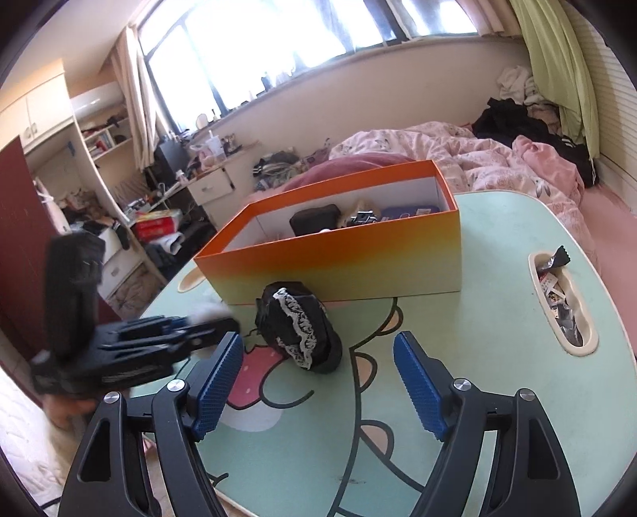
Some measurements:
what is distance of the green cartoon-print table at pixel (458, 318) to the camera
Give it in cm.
Roughly 14.8 cm.
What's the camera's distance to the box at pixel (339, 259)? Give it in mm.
Roughly 175 mm.
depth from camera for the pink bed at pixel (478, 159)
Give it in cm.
Roughly 48.0 cm.
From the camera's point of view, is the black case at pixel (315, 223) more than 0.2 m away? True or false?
True.
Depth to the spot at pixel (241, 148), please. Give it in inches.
Roughly 58.6 in.
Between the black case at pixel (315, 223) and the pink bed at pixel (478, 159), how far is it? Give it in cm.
Roughly 51.0 cm.
